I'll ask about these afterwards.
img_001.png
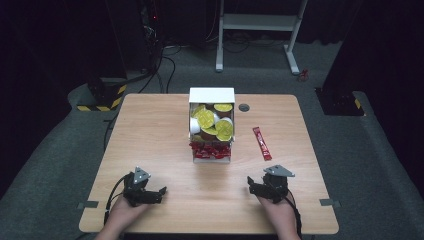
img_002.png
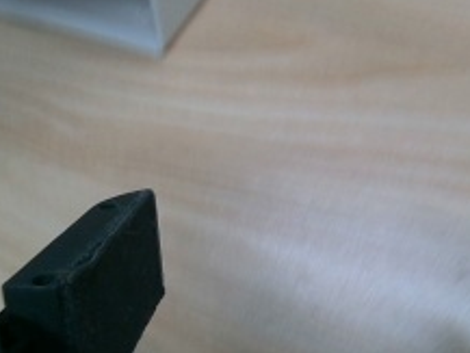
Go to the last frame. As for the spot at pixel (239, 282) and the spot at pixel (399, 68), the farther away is the spot at pixel (399, 68).
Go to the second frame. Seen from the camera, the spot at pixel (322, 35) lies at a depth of 178 millimetres.
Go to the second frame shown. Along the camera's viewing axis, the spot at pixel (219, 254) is 133 millimetres out.
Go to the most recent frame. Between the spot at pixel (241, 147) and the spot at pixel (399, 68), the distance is 64 millimetres.
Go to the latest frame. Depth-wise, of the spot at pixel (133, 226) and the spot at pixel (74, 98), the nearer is the spot at pixel (133, 226).
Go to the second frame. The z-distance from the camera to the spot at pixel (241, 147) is 153 millimetres.
